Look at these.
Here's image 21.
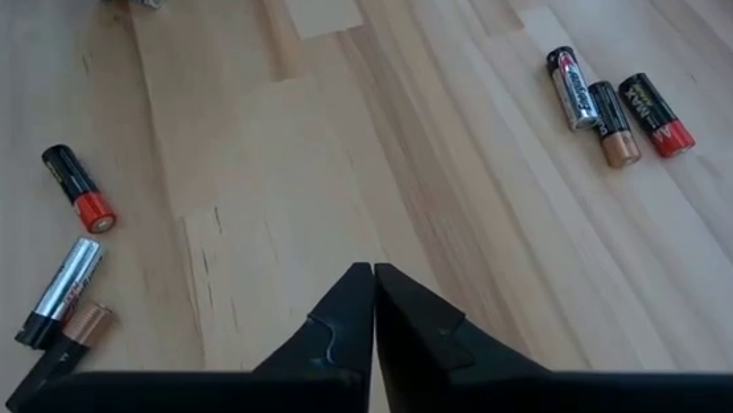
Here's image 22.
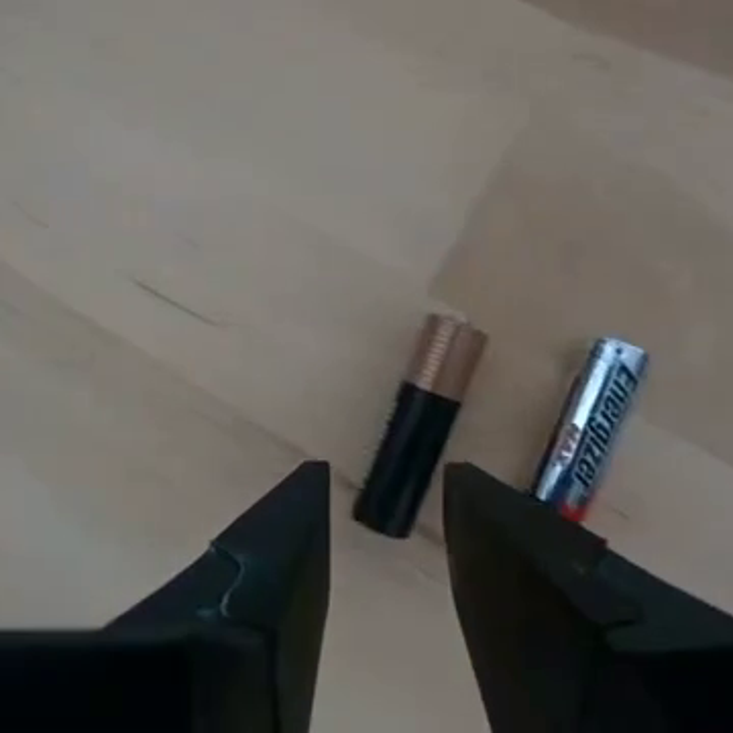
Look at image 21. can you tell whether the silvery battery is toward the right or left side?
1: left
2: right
2

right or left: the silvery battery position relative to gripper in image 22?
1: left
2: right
2

